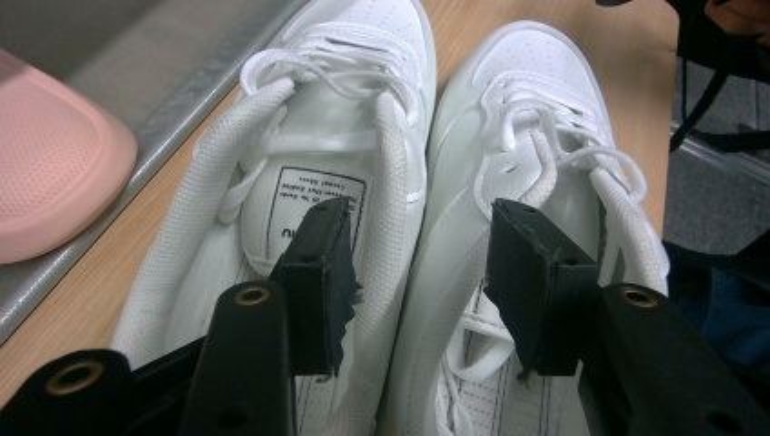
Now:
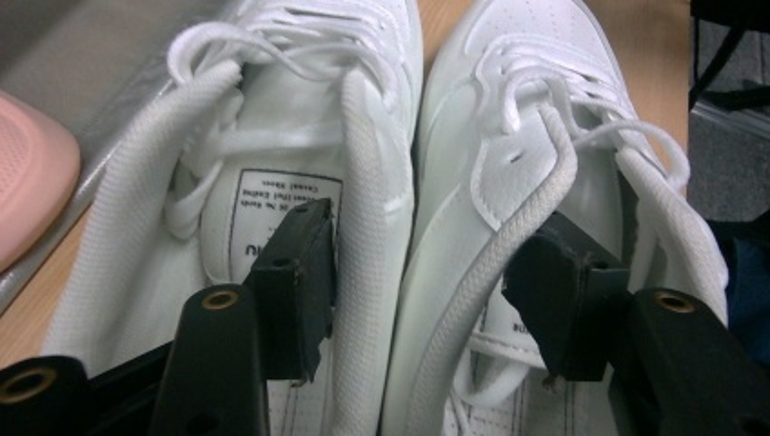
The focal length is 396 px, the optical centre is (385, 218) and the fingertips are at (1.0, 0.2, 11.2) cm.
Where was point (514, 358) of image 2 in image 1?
[501, 337]
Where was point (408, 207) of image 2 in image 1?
[422, 202]
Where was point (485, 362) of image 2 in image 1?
[477, 339]
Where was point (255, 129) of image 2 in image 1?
[296, 134]
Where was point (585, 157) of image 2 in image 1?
[568, 175]
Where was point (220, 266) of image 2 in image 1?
[258, 246]
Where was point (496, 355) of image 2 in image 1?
[486, 333]
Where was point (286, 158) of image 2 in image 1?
[319, 160]
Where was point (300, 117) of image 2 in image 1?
[333, 127]
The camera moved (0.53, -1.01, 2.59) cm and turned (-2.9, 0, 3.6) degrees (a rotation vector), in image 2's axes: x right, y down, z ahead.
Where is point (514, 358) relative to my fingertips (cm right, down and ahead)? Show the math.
Same point in image 1: (501, 337)
Lens distortion: small
With the camera's turn undone = (501, 337) rotated by (2.9, 0, -3.6) degrees = (506, 308)
Shift in y = 308 − 358 = -50 px
Pixels from centre = 308 − 218 = 90 px
Depth = (focal length × move down − pixels from centre × move ahead) ÷ shift = (396 × (-1.01) − 90 × 2.59) ÷ (-50) = (-399.96 − 233.1) ÷ (-50) = -633.06 ÷ (-50) = 12.7 cm
Right of the camera = (x − centre x) × depth ÷ focal length = (514 − 385) × 12.7 ÷ 396 = 4.1 cm
Down from the camera = (y − centre y) × depth ÷ focal length = (358 − 218) × 12.7 ÷ 396 = 4.5 cm
From the fingertips = (right, down, depth) − fingertips = (4.1, 4.5, 12.7) − (1.0, 0.2, 11.2) = (3.1, 4.3, 1.5) cm
Between the fingers? no
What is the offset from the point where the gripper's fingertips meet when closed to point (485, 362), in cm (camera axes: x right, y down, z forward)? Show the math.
Same point in image 1: (477, 339)
Lens distortion: small
With the camera's turn undone = (477, 339) rotated by (2.9, 0, -3.6) degrees = (482, 312)
Shift in y = 312 − 362 = -50 px
Pixels from centre = 312 − 218 = 94 px
Depth = (focal length × move down − pixels from centre × move ahead) ÷ shift = (396 × (-1.01) − 94 × 2.59) ÷ (-50) = (-399.96 − 243.46) ÷ (-50) = -643.42 ÷ (-50) = 12.9 cm
Right of the camera = (x − centre x) × depth ÷ focal length = (485 − 385) × 12.9 ÷ 396 = 3.3 cm
Down from the camera = (y − centre y) × depth ÷ focal length = (362 − 218) × 12.9 ÷ 396 = 4.7 cm
From the fingertips = (right, down, depth) − fingertips = (3.3, 4.7, 12.9) − (1.0, 0.2, 11.2) = (2.3, 4.5, 1.7) cm
Between the fingers? no
